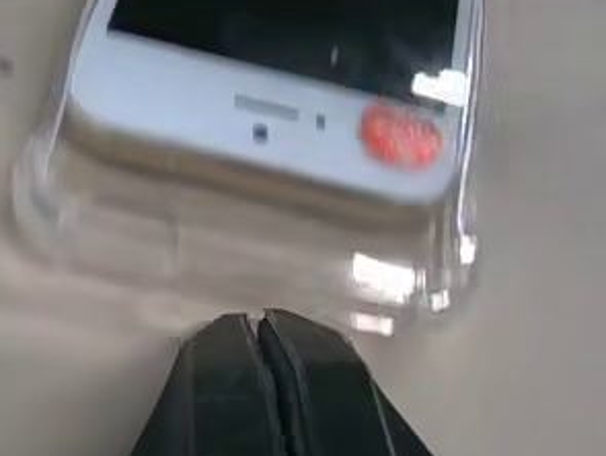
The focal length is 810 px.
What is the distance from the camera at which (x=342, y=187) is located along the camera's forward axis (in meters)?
0.11

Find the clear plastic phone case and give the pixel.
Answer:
[138, 231]

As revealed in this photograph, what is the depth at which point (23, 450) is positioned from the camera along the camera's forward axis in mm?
85

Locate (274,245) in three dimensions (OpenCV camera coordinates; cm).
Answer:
(-0.4, 0.2, 10.6)

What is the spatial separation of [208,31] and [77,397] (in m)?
0.05

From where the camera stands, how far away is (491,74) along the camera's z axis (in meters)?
0.13

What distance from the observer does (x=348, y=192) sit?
10.7 cm

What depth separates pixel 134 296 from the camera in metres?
0.10

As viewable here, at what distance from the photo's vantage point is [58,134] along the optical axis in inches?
4.17

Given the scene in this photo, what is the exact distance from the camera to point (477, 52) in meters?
0.13

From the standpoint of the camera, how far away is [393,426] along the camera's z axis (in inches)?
2.76

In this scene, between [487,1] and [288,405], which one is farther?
[487,1]

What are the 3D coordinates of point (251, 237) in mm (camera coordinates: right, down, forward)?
(-7, 1, 106)

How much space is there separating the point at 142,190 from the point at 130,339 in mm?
20

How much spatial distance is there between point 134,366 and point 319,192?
0.108ft

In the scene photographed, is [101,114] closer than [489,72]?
Yes
